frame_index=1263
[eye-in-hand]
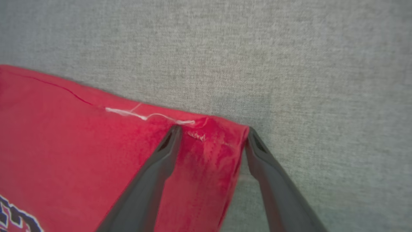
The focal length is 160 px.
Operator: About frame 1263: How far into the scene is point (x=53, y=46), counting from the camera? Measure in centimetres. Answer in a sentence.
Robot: I'd say 11.6 cm.
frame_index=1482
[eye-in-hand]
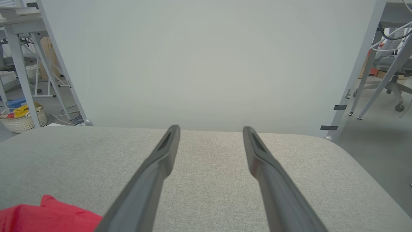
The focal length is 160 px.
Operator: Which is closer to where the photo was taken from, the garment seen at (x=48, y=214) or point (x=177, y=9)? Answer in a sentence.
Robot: The garment seen at (x=48, y=214) is closest.
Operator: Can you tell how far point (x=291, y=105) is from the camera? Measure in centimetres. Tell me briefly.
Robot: About 63.9 cm from the camera.
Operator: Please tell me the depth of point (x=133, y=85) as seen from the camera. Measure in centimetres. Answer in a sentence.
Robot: It's about 70.6 cm away.
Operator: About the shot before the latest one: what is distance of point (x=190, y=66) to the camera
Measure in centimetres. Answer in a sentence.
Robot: It's 9.7 cm away.
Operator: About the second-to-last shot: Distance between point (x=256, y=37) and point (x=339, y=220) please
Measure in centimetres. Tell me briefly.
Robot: Roughly 11.6 cm.
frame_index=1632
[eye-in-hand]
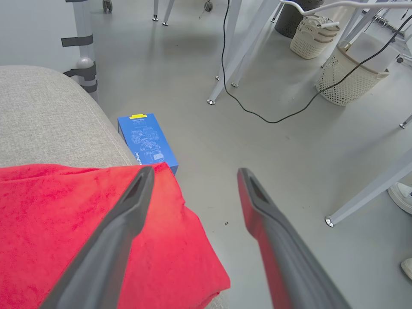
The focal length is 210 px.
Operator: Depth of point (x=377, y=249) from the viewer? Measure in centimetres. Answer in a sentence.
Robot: I'd say 113.8 cm.
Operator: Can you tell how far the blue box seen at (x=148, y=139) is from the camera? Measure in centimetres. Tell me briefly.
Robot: Close to 77.9 cm.
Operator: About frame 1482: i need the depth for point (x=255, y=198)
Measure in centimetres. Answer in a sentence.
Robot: Point (x=255, y=198) sits about 28.5 cm away.
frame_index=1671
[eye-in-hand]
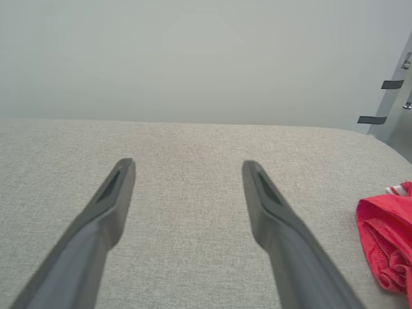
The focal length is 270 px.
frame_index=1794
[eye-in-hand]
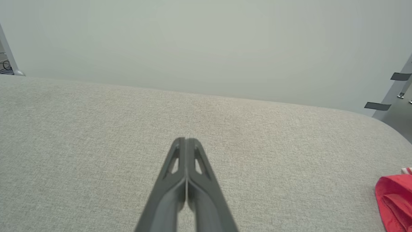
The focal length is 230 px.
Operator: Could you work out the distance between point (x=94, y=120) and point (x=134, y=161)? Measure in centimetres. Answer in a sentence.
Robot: I get 12.1 cm.
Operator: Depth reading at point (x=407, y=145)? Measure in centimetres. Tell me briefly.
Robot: 43.1 cm or so.
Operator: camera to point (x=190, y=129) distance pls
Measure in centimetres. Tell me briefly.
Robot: Roughly 35.9 cm.
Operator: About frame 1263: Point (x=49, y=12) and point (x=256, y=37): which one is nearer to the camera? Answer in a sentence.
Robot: The nearer one is point (x=256, y=37).
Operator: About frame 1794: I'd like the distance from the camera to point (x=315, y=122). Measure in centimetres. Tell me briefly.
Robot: Looks like 43.8 cm.
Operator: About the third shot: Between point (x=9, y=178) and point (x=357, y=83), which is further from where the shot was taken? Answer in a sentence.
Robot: Point (x=357, y=83), it's more distant.
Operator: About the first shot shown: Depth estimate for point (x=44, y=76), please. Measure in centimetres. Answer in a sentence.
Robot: Point (x=44, y=76) sits about 11.8 cm away.
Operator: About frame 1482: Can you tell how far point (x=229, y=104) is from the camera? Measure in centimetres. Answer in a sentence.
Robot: The depth is 67.9 cm.
